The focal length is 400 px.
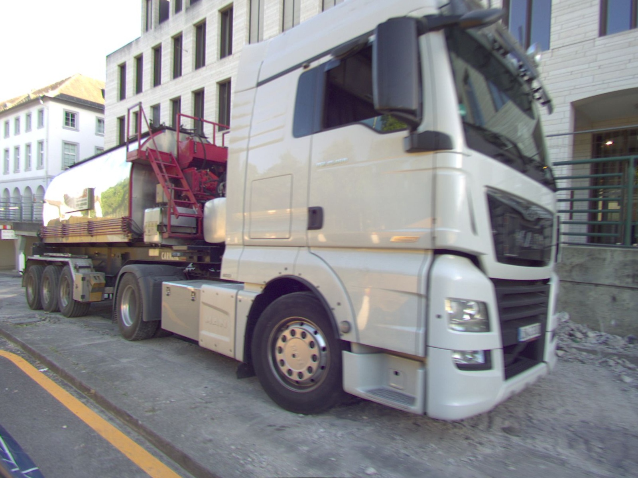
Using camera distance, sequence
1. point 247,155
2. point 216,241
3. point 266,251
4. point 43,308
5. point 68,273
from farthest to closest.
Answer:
point 43,308
point 68,273
point 216,241
point 247,155
point 266,251

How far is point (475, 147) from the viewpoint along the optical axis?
2502 millimetres

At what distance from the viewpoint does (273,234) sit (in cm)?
355

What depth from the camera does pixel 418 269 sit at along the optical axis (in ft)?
8.36

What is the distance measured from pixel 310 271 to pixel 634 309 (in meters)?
4.67

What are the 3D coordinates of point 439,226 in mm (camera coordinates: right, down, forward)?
(752, -77, 2491)

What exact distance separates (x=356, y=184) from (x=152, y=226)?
3864 mm

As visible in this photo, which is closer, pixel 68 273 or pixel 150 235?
pixel 150 235

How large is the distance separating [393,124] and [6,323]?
7.82 meters

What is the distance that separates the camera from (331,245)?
122 inches

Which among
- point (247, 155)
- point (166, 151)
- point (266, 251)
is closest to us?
point (266, 251)

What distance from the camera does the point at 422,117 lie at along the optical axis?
2.54m

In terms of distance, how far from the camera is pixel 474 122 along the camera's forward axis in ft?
8.29

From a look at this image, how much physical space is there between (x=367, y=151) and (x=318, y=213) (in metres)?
0.61

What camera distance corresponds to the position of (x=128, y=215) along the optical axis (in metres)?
6.34

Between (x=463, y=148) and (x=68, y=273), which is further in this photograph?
(x=68, y=273)

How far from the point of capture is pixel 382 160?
276cm

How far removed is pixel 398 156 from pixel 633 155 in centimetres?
459

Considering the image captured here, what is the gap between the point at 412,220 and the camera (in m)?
2.60

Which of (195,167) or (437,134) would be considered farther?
(195,167)

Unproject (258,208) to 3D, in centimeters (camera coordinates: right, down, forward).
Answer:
(-56, -28, 372)

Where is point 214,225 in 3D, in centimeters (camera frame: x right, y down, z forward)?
(-144, -18, 548)

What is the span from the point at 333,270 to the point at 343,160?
829mm
